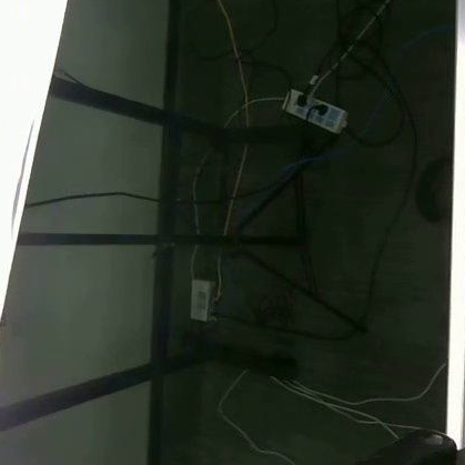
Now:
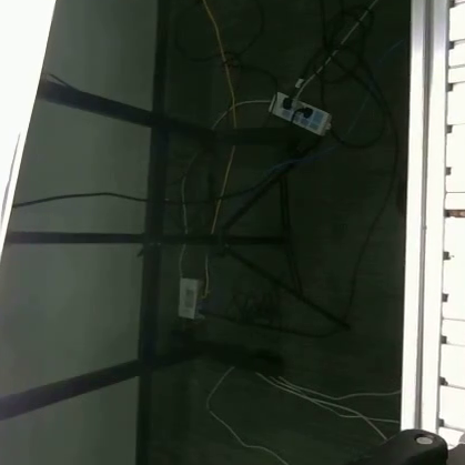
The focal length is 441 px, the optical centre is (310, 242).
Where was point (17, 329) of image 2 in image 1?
[28, 331]
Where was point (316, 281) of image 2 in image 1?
[332, 283]
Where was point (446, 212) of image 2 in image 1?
out of view
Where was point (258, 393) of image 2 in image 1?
[272, 397]
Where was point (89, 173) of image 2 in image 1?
[100, 173]
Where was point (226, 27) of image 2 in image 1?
[239, 23]
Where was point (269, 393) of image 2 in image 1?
[283, 397]
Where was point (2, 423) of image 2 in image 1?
[14, 427]
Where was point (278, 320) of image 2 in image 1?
[292, 322]
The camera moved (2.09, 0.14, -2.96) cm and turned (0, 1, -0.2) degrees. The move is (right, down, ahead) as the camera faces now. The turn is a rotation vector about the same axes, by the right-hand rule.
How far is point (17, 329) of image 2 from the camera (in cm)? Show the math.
Same point in image 1: (28, 331)
Lens distortion: too large to triangulate
Depth ≈ 120.4 cm
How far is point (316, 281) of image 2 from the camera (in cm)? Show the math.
Same point in image 1: (332, 283)
Lens distortion: small
Corrected for the turn = (332, 283) rotated by (0, -1, 0.2) degrees = (324, 283)
Shift in x = 324 − 316 = 8 px, too small to triangulate
Depth ≈ 119.8 cm
